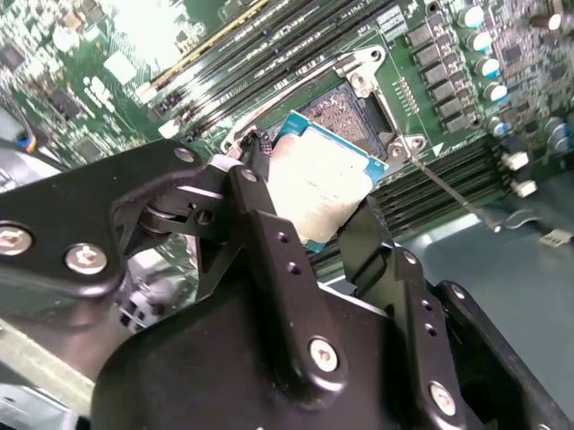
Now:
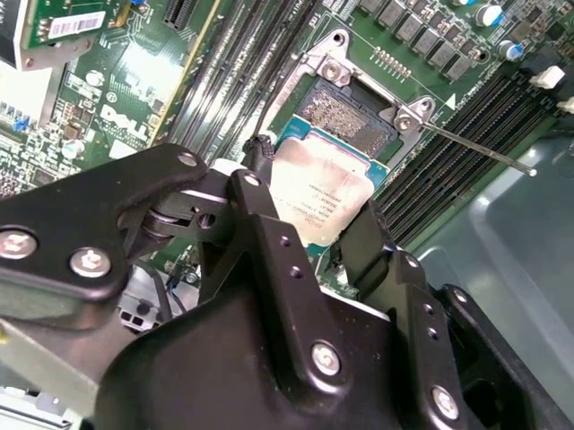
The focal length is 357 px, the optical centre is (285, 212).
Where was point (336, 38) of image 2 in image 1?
[374, 53]
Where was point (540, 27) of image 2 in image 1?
[523, 119]
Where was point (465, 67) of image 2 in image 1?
[461, 125]
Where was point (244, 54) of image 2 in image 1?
[288, 28]
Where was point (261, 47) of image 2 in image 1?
[306, 31]
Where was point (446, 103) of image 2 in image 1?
[433, 148]
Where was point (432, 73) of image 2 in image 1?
[434, 119]
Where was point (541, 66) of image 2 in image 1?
[515, 149]
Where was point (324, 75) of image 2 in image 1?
[351, 81]
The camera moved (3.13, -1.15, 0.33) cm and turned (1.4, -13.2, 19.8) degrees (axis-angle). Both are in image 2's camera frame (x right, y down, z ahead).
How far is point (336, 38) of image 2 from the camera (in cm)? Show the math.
Match in image 1: (374, 53)
Lens distortion: small
Corrected for the turn = (374, 53) rotated by (-1.4, 13.2, -19.8) degrees = (401, 16)
Disparity in x = 401 - 336 = 65 px
Pixels from centre = 401 - 285 = 116 px
Depth = (focal length × move right - pixels from centre × move ahead) / disparity = (357 × 3.13 - 116 × 0.33) / 65 = (1117.41 - 38.28) / 65 = 1079.13 / 65 = 16.6 cm
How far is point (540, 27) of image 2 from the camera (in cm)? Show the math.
Match in image 1: (523, 119)
Lens distortion: small
Corrected for the turn = (523, 119) rotated by (-1.4, 13.2, -19.8) degrees = (603, 6)
Disparity in x = 603 - 540 = 63 px
Pixels from centre = 603 - 285 = 318 px
Depth = (focal length × move right - pixels from centre × move ahead) / disparity = (357 × 3.13 - 318 × 0.33) / 63 = (1117.41 - 104.94) / 63 = 1012.47 / 63 = 16.1 cm
